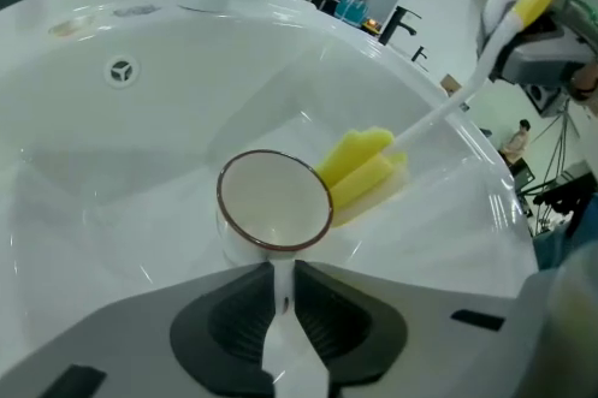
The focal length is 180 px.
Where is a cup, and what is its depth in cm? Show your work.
Pixel: (276, 207)
Endpoints: (217, 211), (329, 196)
Span in pixels = √((329 - 217)² + (211 - 196)²) = 113 px
Real span ≈ 7.7 cm
Depth = focal length · real span / span in pixels = 180 · 7.7 / 113 = 12.3 cm
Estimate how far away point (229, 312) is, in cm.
6.2
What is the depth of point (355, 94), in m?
0.254
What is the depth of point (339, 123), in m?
0.283
